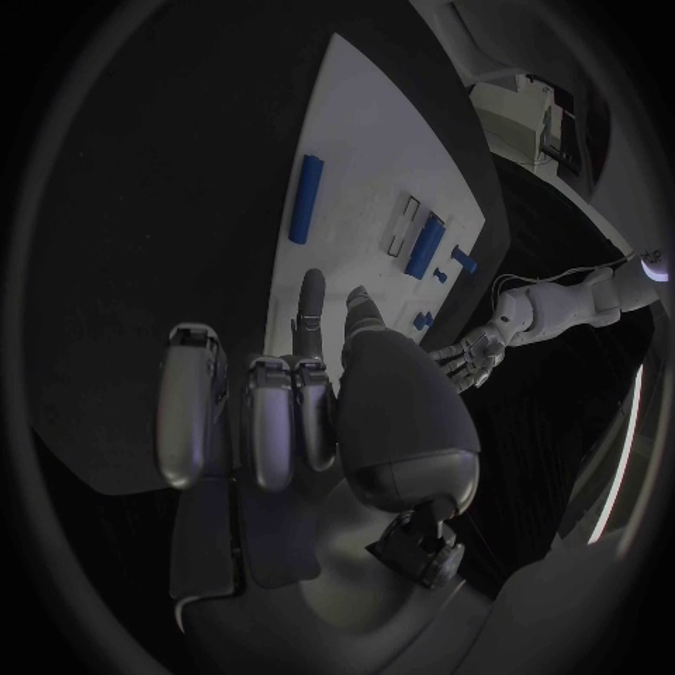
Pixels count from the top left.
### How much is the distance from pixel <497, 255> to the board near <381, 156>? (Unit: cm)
60.3 centimeters

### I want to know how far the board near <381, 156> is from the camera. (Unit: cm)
13.4 centimeters

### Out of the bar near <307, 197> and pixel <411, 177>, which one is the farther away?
pixel <411, 177>

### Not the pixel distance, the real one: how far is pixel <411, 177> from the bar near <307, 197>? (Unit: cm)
12.2 centimeters

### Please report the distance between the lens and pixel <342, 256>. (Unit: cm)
17.8 centimeters

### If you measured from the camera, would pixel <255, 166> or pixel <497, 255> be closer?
pixel <255, 166>

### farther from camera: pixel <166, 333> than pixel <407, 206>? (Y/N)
N

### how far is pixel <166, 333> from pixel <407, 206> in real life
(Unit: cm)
24.4 centimeters

